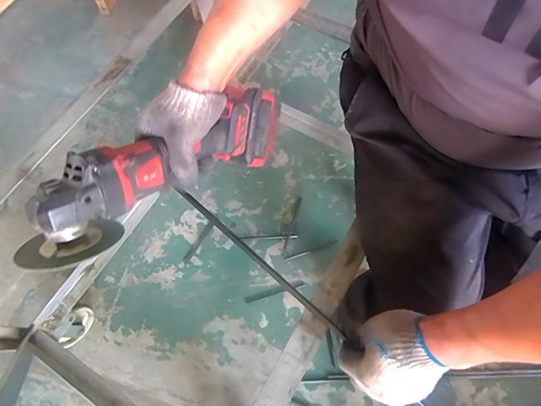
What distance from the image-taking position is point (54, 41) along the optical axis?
4.879ft

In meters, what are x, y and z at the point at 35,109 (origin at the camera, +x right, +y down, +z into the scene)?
(-0.929, -0.370, 1.374)

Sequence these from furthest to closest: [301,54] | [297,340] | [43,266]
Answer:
1. [301,54]
2. [297,340]
3. [43,266]

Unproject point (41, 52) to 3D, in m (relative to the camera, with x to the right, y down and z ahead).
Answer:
(-0.966, -0.637, 1.469)

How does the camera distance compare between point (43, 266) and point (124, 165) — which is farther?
point (124, 165)

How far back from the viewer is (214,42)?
1.334ft

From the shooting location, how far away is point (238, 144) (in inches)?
20.04

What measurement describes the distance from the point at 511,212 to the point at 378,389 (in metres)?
0.27

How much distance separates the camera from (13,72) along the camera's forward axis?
1.47 metres

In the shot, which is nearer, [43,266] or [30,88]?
[43,266]

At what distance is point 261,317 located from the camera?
1.02m

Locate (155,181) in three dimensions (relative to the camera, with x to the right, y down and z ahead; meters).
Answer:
(-0.134, -0.025, 0.405)

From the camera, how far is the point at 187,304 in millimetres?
1053

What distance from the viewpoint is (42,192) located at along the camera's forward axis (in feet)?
1.10

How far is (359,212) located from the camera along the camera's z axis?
502 millimetres

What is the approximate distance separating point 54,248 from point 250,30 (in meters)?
0.33

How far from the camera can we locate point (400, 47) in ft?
1.13

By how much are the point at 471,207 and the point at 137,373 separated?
960 millimetres

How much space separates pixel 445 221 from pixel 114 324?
3.171 feet

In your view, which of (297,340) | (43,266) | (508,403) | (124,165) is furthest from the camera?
(508,403)

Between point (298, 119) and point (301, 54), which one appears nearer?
point (298, 119)

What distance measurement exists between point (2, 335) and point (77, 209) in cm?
65.2

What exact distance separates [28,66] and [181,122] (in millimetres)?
1476
